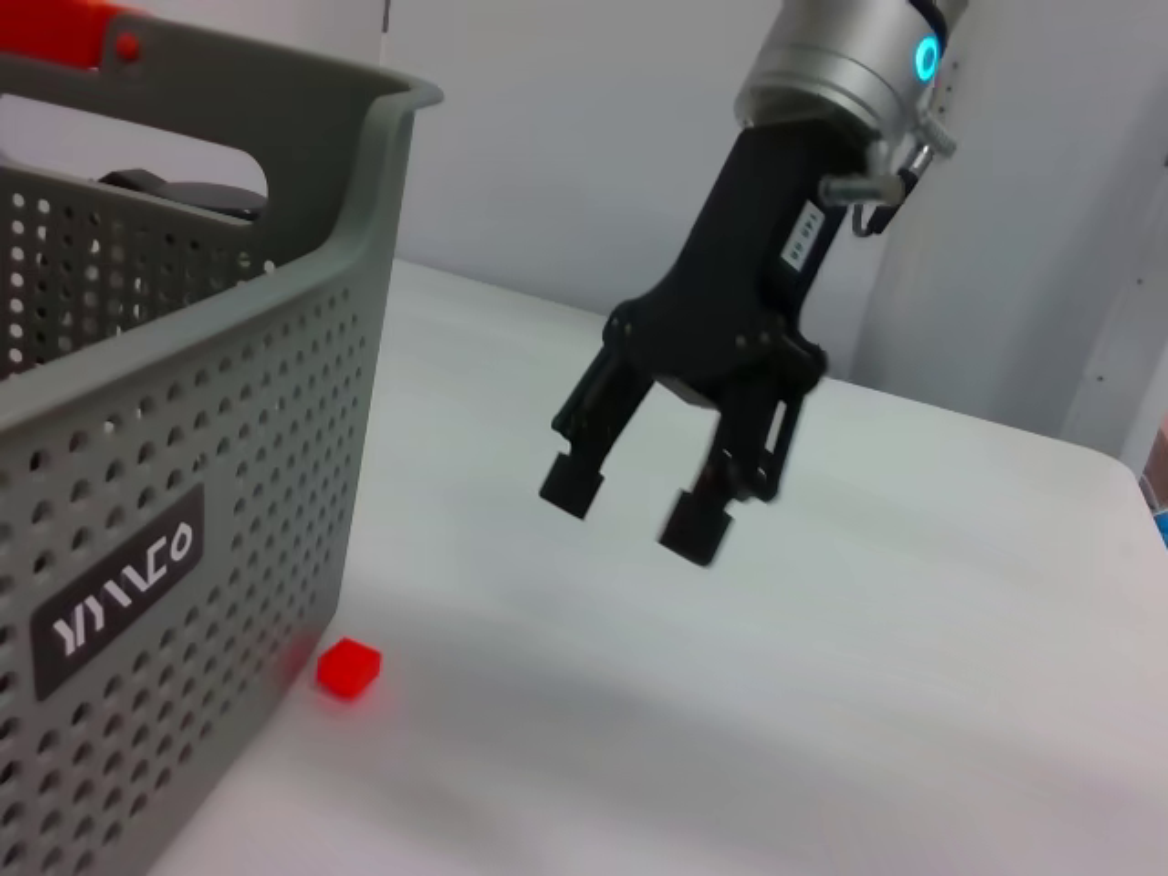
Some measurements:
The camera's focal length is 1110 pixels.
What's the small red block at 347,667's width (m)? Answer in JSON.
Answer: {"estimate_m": 0.020}
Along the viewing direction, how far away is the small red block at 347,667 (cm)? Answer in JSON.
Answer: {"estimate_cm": 37.5}
